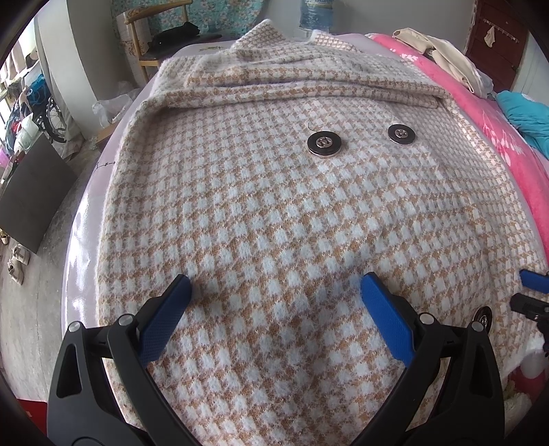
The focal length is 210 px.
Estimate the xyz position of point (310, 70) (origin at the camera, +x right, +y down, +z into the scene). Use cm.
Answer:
(3.8, -16.3, 18.8)

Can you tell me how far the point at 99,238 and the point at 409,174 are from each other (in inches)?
9.42

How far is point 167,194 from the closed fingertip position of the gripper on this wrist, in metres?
0.097

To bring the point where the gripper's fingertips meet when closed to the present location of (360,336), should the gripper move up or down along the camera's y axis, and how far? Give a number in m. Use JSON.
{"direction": "down", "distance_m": 0.027}

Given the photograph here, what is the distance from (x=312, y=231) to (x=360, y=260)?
0.033 metres

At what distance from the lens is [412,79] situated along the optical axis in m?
0.197

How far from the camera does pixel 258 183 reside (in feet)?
0.470

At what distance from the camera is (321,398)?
0.257ft

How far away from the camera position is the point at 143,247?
0.118 metres

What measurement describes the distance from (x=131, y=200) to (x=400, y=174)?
205 millimetres

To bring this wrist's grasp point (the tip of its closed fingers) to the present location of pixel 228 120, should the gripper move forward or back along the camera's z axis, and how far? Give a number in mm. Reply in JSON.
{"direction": "forward", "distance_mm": 54}

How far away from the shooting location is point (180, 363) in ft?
0.274

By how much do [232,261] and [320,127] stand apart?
13.7 centimetres

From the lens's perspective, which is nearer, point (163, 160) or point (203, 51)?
point (163, 160)

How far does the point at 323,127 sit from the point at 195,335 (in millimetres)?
184

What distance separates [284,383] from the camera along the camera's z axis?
8.0 cm

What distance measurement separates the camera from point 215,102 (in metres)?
0.193

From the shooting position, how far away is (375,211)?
12.3 centimetres

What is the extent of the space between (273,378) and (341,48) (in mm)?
503

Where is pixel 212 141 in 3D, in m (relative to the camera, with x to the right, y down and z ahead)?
(-0.055, -0.068, 0.169)

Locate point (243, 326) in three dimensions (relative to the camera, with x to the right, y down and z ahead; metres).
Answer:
(-0.016, 0.054, 0.096)

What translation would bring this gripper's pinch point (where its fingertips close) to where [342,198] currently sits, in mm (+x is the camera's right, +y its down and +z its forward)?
(43, -48, 0)

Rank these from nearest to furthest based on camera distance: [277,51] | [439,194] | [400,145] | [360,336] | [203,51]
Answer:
1. [360,336]
2. [439,194]
3. [400,145]
4. [277,51]
5. [203,51]

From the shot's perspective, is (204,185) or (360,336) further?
(204,185)

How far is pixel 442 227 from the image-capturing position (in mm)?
117

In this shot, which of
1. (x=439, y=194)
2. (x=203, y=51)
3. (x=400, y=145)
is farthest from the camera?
(x=203, y=51)
